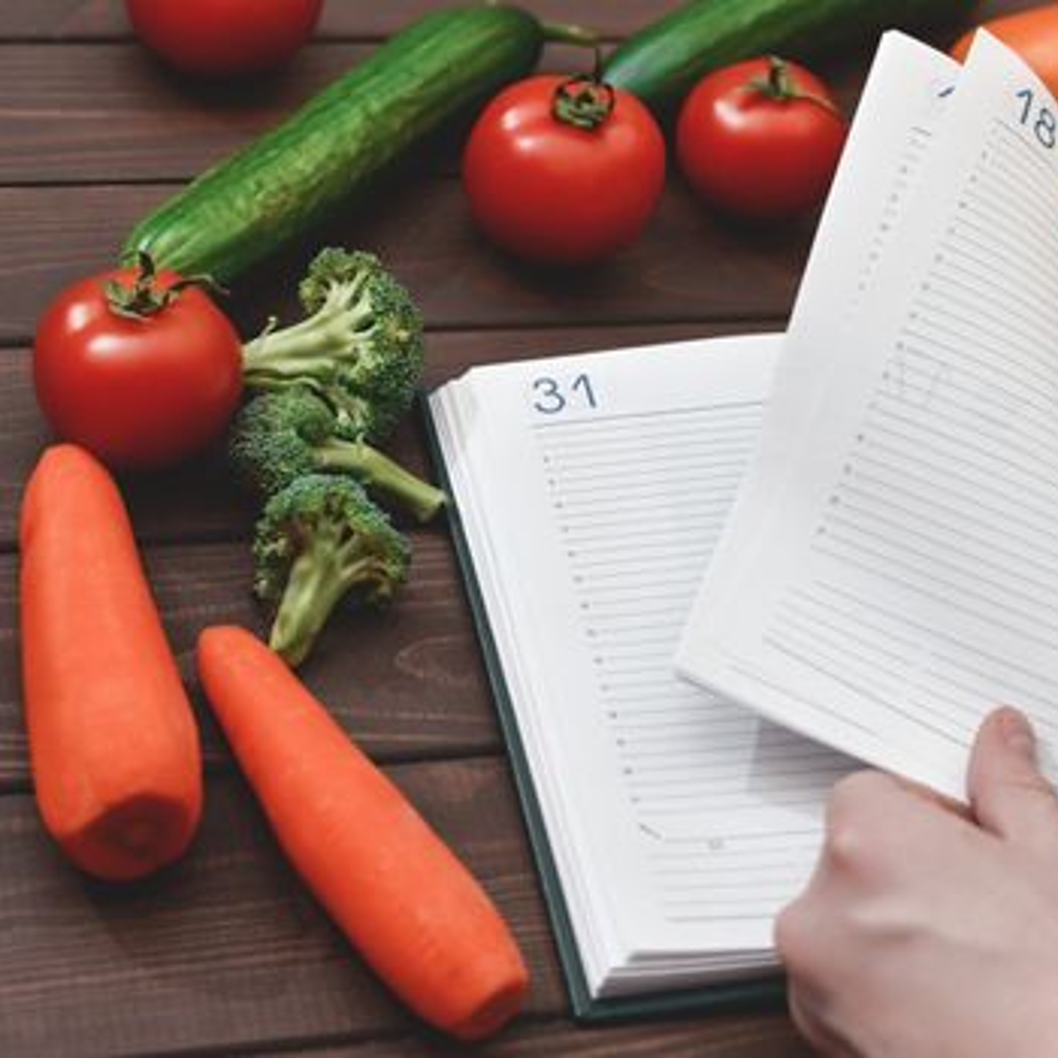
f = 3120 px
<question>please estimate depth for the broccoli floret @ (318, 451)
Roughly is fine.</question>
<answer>958 millimeters.</answer>
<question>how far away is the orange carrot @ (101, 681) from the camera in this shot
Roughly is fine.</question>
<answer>846 millimeters.</answer>
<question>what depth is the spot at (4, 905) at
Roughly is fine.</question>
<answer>836 millimeters.</answer>
